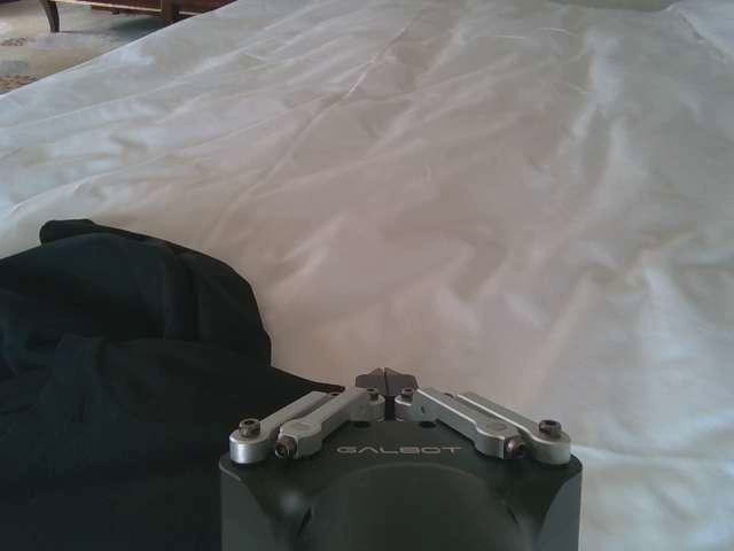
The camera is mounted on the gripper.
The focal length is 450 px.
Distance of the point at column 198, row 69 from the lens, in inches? I'd estimate 30.3 in.
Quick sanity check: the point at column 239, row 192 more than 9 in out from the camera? Yes
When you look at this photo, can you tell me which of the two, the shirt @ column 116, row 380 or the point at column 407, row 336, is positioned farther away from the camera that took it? It would be the point at column 407, row 336.
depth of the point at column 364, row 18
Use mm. It's about 1019 mm away.
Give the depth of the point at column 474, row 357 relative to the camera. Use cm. I'd estimate 33.3 cm.
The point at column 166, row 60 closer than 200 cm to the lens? Yes
